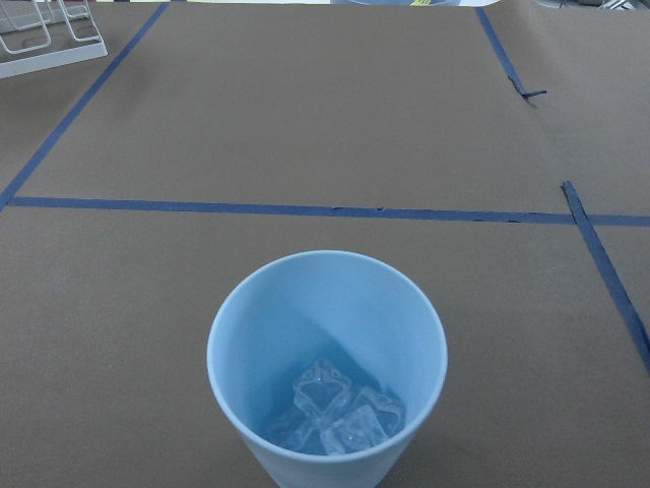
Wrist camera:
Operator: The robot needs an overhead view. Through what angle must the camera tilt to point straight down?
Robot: around 45°
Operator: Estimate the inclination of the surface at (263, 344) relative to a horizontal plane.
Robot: around 77°
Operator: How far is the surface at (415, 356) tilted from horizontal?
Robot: around 83°
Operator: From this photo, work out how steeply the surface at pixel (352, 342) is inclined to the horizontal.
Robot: around 77°
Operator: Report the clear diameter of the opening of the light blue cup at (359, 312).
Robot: around 3 in
